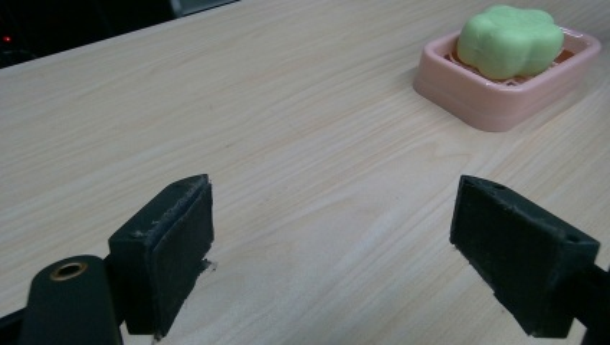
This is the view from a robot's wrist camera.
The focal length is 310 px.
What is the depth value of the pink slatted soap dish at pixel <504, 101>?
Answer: Roughly 207 millimetres from the viewpoint.
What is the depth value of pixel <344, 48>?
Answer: Roughly 313 millimetres from the viewpoint.
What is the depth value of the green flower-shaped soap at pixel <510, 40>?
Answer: Roughly 212 millimetres from the viewpoint.
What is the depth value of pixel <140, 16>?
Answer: Roughly 845 millimetres from the viewpoint.
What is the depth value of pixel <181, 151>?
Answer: Roughly 225 millimetres from the viewpoint.
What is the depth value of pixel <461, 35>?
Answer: Roughly 241 millimetres from the viewpoint.
